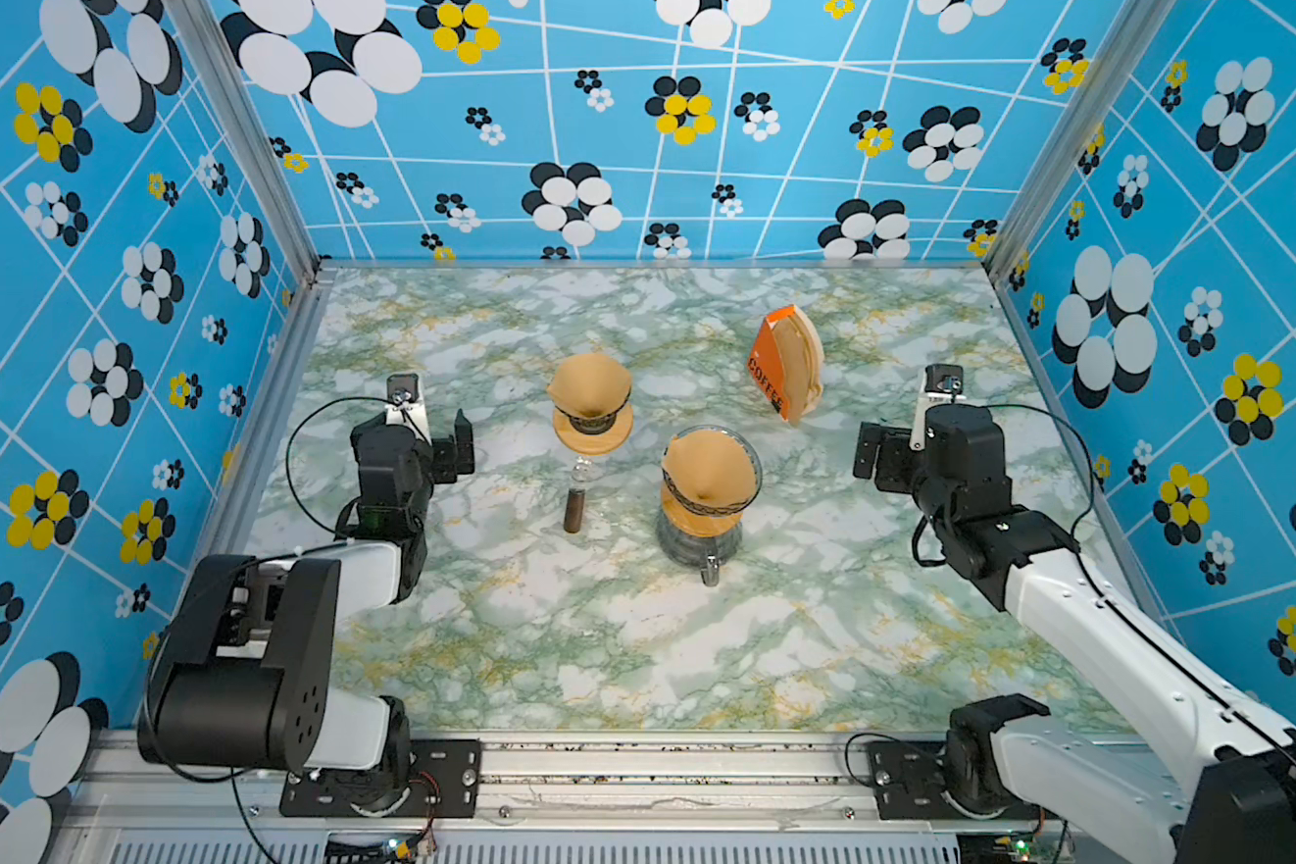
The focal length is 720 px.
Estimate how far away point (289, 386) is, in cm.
110.1
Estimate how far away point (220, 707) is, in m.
0.434
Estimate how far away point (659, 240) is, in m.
1.245
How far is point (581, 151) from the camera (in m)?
1.114
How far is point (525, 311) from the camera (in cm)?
116.9
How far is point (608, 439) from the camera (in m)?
0.880
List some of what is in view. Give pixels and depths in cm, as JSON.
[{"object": "green glass dripper", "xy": [584, 425], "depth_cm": 89.8}, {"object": "wooden ring dripper holder", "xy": [607, 442], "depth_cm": 88.0}, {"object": "glass server with wooden handle", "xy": [574, 502], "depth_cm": 88.0}, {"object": "clear glass dripper", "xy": [713, 470], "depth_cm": 81.8}, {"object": "orange coffee filter pack", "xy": [785, 360], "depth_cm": 99.9}]
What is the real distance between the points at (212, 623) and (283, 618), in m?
0.045
